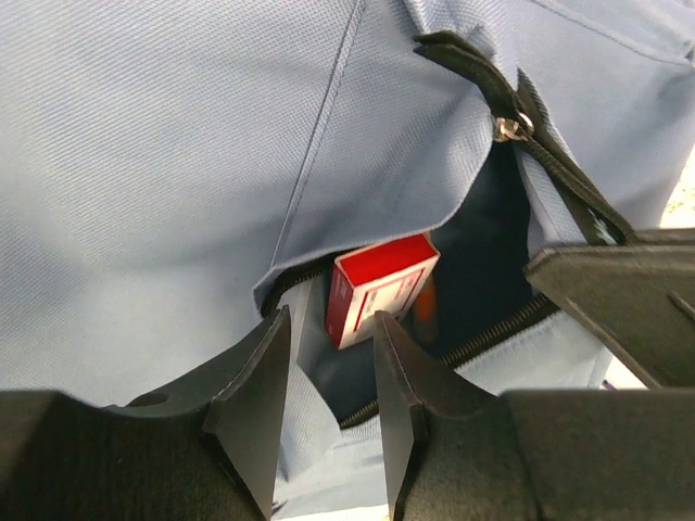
Q1. Could you estimate how far the spot at column 333, row 232 is from the camera? Reply in plain English.
A1. 18.4 cm, roughly.

Q2. Check: the spot at column 319, row 181 nearer than 30 cm to camera? (Y/N)
A2. Y.

Q3. For this photo, is the spot at column 91, row 232 or the spot at column 22, row 454 closer to the camera? Reply in plain English.
A3. The spot at column 22, row 454 is the nearer one.

Q4. From this vantage point, how far off is the spot at column 561, row 350? Reply in plain English.
A4. It's 15.0 cm away.

Q5. If I'm looking through this camera, how far away is the spot at column 665, row 334? Reply in plain English.
A5. Maybe 12.4 cm.

Q6. In this picture, how far from the camera is the spot at column 594, row 40? Reply in plain English.
A6. Looks like 18.6 cm.

